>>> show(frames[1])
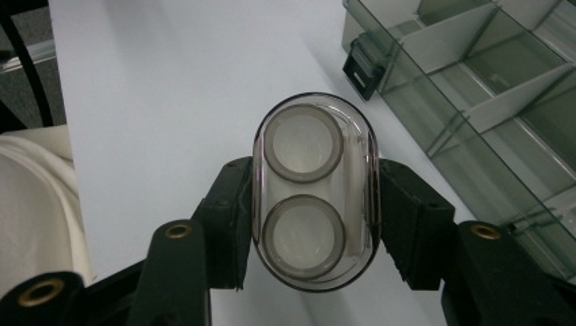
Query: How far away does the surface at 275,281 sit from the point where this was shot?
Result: 13.7 centimeters
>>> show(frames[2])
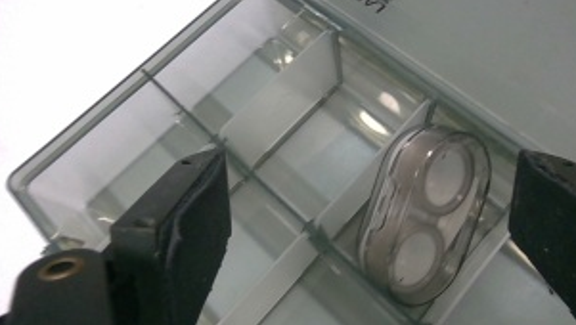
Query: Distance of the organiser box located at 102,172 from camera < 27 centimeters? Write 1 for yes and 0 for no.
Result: 1
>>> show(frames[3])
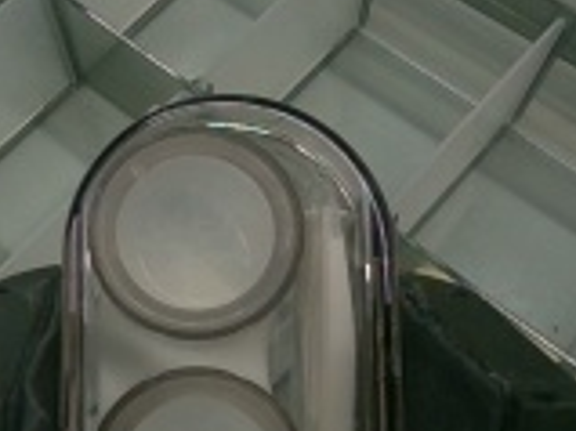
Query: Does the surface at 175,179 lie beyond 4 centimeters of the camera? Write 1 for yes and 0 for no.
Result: 1
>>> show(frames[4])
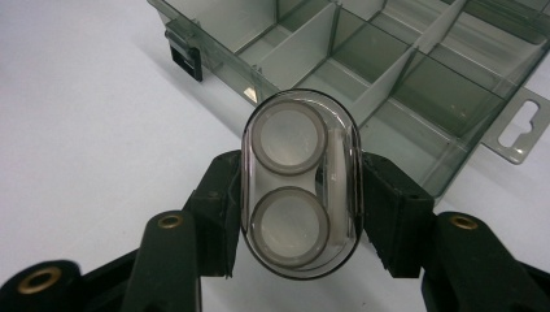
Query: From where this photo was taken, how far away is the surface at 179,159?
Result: 16.4 centimeters
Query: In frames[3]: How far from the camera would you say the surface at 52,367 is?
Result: 8.0 centimeters
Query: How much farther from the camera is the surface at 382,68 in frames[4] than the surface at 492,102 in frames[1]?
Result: 3.8 centimeters
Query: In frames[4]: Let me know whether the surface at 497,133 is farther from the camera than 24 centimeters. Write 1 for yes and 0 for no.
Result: 0
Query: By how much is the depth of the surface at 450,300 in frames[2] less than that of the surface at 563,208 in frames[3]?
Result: 5.7 centimeters
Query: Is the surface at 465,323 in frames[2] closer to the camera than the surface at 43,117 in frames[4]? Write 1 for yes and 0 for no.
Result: 1
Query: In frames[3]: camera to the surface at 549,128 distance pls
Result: 21.8 centimeters
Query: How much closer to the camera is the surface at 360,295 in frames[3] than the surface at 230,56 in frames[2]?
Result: 11.7 centimeters
